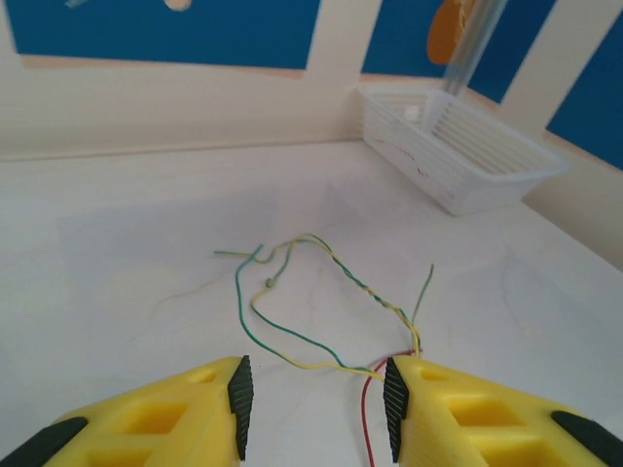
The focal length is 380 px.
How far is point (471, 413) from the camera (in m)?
0.073
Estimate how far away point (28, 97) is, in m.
0.487
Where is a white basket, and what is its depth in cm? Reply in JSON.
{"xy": [449, 165], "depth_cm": 59.7}
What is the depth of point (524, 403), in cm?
6.7
